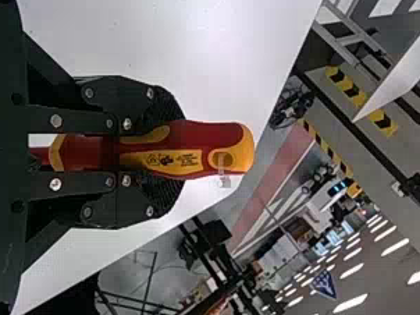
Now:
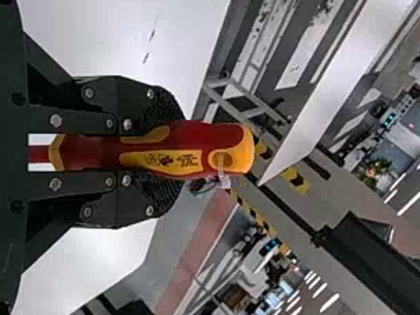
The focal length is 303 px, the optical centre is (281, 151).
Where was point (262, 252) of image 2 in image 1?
[330, 193]
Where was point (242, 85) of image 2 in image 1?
[338, 8]
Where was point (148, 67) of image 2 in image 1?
out of view
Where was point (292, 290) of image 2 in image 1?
[353, 231]
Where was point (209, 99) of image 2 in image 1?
hidden
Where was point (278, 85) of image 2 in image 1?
[373, 12]
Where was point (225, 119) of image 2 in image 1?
[315, 49]
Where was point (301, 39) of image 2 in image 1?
out of view
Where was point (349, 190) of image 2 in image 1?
out of view
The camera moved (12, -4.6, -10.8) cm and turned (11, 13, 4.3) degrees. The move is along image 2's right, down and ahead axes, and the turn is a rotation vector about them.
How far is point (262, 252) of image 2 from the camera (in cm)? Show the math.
Match in image 1: (330, 193)
Lens distortion: small
With the camera's turn undone = (330, 193) rotated by (-11, -13, -4.3) degrees = (267, 253)
Parallax in x = 267 − 262 = 5 px, too small to triangulate
Depth by eye ≈ 698.7 cm
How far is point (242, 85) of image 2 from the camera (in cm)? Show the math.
Match in image 1: (338, 8)
Lens distortion: small
With the camera's turn undone = (338, 8) rotated by (-11, -13, -4.3) degrees = (259, 74)
Parallax in x = 259 − 242 = 17 px
Pixels from centre = 259 − 281 = -22 px
Depth = (focal length × move right − pixels from centre × move ahead) ÷ parallax = (303 × 12 − (-22) × (-10.8)) ÷ 17 = (3636 − 237.6) ÷ 17 = 3398.4 ÷ 17 = 199.9 cm
